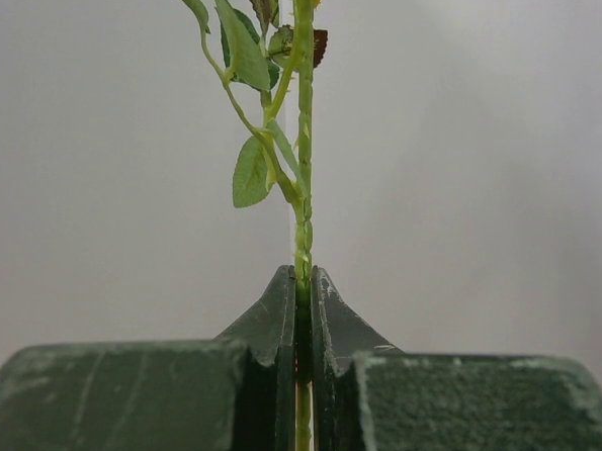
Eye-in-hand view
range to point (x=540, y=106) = 389 millimeters
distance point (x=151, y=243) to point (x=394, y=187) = 275 millimeters
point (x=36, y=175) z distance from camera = 419 millimeters
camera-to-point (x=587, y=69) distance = 371 millimeters
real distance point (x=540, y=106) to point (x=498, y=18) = 100 millimeters
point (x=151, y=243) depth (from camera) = 442 millimeters
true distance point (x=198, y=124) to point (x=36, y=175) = 177 millimeters
